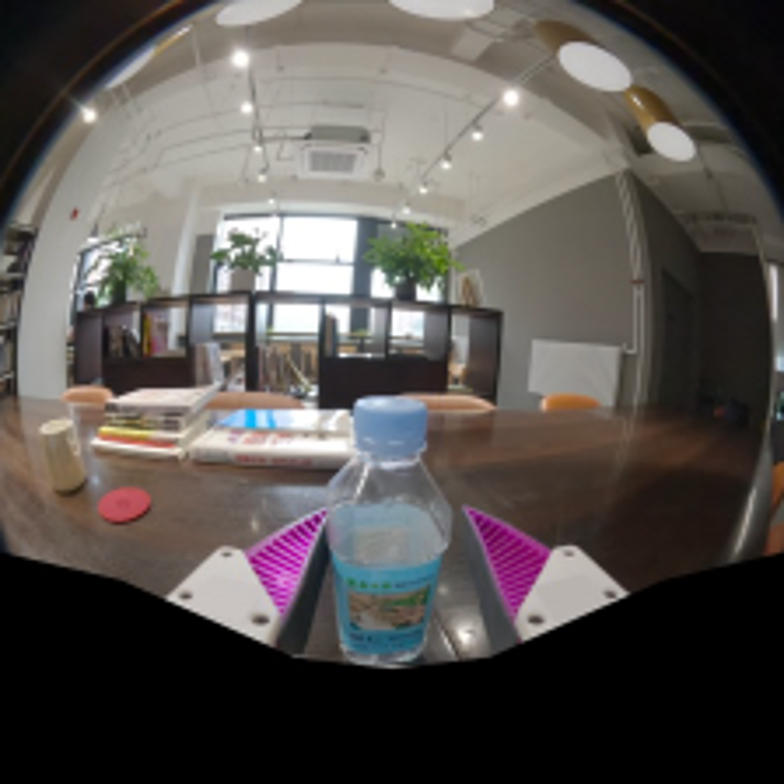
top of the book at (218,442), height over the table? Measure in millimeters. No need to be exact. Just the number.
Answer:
28
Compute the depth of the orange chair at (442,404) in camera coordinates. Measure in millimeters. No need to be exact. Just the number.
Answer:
986
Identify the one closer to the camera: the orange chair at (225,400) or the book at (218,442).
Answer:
book
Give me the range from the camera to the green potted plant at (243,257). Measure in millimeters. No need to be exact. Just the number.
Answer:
1594
